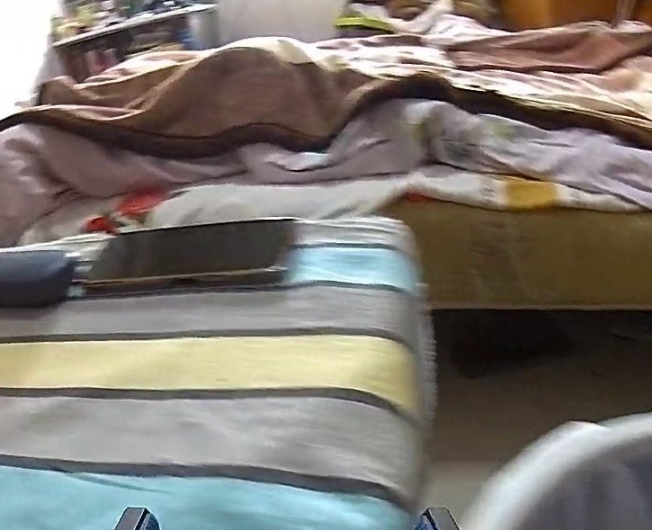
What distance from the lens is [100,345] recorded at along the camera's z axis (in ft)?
1.032

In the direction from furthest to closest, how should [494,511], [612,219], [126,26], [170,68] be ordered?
[126,26]
[170,68]
[612,219]
[494,511]

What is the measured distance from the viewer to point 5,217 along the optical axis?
2.530 feet

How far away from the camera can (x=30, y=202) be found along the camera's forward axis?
2.589ft

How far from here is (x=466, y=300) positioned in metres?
0.792

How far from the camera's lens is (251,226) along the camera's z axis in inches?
16.20

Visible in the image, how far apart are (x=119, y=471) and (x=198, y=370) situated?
0.074m

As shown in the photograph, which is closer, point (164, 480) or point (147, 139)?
point (164, 480)

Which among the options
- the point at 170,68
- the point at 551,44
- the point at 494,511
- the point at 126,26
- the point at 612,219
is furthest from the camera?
the point at 126,26

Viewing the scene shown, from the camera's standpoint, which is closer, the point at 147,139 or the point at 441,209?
the point at 441,209

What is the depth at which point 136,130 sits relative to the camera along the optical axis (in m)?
0.849

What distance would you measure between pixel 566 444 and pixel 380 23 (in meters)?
2.436

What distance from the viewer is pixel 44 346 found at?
324mm

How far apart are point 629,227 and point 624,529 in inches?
23.66

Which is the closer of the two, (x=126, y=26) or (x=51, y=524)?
(x=51, y=524)

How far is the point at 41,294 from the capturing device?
0.367 m

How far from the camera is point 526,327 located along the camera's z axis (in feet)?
3.583

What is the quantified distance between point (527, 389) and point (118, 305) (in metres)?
0.796

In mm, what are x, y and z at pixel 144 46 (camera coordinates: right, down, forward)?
(-841, -1103, 2469)

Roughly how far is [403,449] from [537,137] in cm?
71.8

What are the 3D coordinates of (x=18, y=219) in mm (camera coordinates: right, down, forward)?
(-477, -92, 781)

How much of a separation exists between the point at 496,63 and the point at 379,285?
4.247 feet

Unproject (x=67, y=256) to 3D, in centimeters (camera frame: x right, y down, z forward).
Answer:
(-19.2, -1.3, 38.7)
